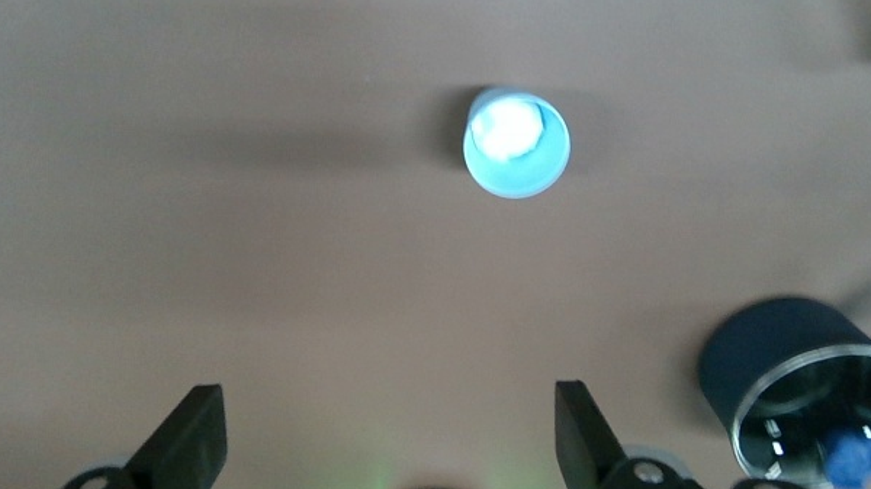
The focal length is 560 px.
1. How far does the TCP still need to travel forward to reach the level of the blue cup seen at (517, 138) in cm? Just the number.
30.0
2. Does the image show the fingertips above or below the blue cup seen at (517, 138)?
below
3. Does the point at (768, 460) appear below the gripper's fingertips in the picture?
yes
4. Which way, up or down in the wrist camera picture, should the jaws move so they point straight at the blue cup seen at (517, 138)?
up
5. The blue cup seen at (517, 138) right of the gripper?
yes
